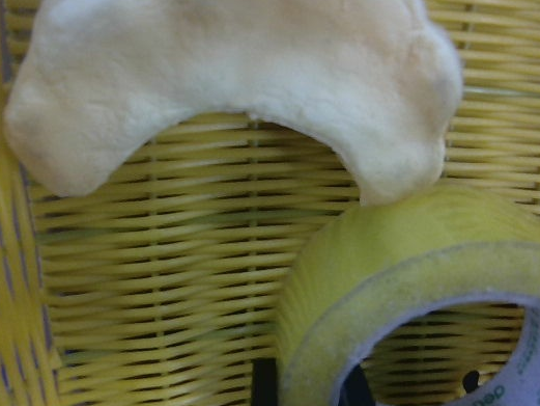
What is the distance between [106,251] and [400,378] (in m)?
0.140

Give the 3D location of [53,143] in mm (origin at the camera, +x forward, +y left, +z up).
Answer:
(146, 65, 18)

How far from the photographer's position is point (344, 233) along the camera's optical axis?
0.509 ft

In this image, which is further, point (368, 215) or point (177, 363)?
point (177, 363)

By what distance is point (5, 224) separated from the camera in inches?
6.65

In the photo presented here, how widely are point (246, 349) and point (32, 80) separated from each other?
0.129 metres

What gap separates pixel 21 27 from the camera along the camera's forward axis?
0.157 m

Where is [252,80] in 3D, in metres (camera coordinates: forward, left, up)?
(0.145, 0.005, 0.037)

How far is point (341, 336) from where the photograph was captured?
0.128m

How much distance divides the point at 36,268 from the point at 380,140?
0.131 meters

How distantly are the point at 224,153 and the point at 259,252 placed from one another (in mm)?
43

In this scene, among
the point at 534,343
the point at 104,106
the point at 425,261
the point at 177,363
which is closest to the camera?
the point at 425,261

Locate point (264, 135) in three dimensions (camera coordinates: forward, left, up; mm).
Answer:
(175, 2, 24)

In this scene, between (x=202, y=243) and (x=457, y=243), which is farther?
(x=202, y=243)

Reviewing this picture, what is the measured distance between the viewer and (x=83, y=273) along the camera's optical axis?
0.180m

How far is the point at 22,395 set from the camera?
0.602 feet

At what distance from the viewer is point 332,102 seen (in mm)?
148

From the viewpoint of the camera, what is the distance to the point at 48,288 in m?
0.180

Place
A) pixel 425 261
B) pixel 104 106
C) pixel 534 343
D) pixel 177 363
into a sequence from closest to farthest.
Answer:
pixel 425 261 < pixel 104 106 < pixel 534 343 < pixel 177 363

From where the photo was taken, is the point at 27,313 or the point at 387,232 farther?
the point at 27,313

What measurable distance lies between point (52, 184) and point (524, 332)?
0.595 feet

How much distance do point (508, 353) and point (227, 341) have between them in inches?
5.15

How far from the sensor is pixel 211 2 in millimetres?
136
